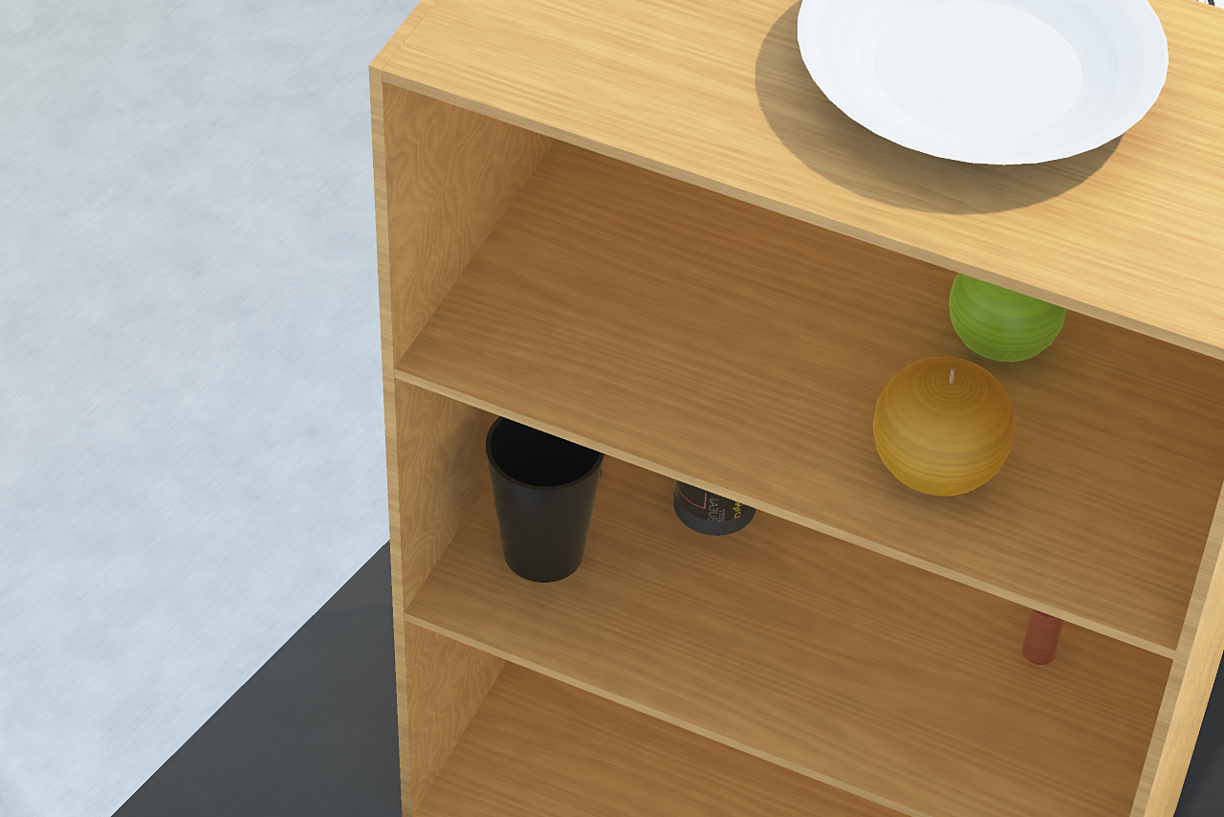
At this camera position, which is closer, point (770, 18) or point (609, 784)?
point (770, 18)

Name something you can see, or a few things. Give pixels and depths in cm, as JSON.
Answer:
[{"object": "cup", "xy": [537, 513], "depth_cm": 183.1}]

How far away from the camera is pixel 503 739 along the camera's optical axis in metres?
2.093

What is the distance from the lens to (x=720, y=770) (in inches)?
81.87

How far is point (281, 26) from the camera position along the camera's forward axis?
153.02 inches

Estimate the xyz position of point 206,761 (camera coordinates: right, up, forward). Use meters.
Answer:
(-0.292, -0.254, 2.081)

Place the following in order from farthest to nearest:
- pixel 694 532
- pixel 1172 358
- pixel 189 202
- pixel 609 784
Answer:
pixel 189 202 > pixel 609 784 > pixel 694 532 > pixel 1172 358

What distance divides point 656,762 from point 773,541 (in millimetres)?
242

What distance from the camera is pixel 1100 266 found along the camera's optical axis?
144.9cm

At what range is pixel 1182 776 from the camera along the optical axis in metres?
1.995

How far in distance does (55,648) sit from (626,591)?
1428 mm

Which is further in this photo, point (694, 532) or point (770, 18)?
point (694, 532)

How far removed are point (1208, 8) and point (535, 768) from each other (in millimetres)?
782

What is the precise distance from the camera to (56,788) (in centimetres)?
304.6

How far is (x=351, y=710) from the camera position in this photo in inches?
83.31

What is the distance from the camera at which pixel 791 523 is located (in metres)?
1.935

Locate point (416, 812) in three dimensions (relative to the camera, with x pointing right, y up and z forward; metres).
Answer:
(-0.138, -0.286, 2.048)

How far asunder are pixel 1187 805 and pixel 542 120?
0.846m
